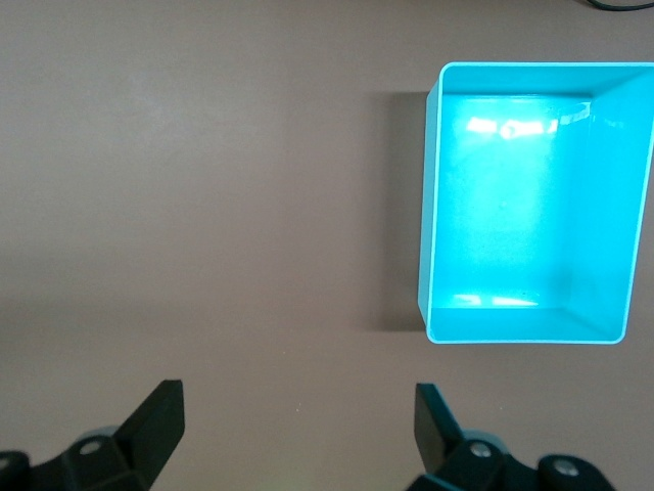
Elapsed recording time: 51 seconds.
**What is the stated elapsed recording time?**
The stated elapsed recording time is 51 seconds.

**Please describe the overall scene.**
An empty, bright blue rectangular container rests on a plain greyish-brown surface on the right side of the view. Two black gripper fingers extend into view from the bottom edge, and part of a dark cable is visible in the top right corner.

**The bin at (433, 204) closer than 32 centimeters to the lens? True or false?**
false

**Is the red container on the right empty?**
The container on the right is empty, but it is bright blue rather than red.

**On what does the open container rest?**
On a plain greyish-brown surface.

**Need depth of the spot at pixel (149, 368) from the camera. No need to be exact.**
60 centimeters

